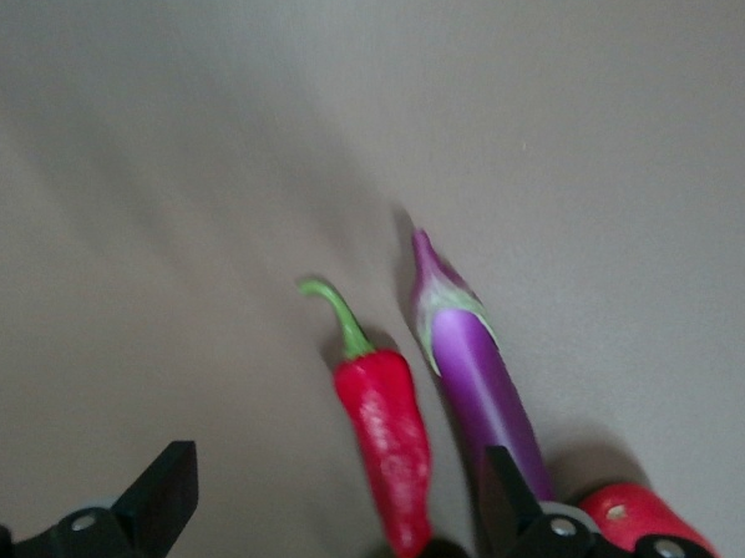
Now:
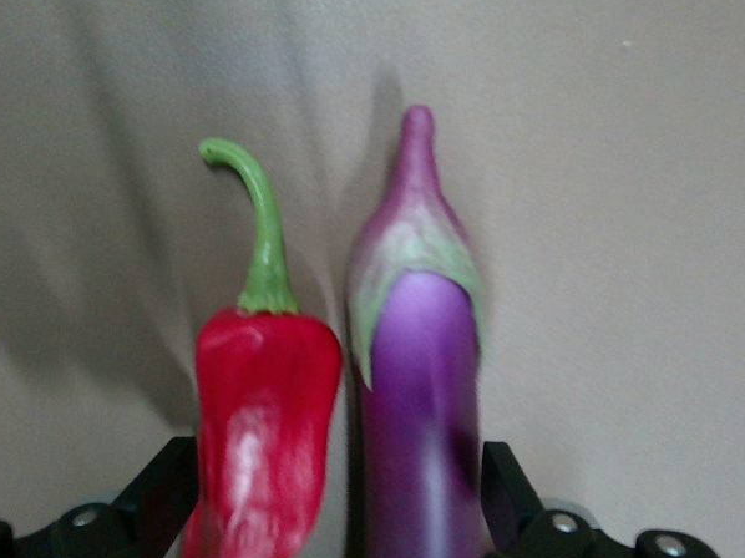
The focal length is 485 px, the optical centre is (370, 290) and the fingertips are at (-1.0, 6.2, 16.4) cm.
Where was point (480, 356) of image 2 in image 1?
[495, 342]
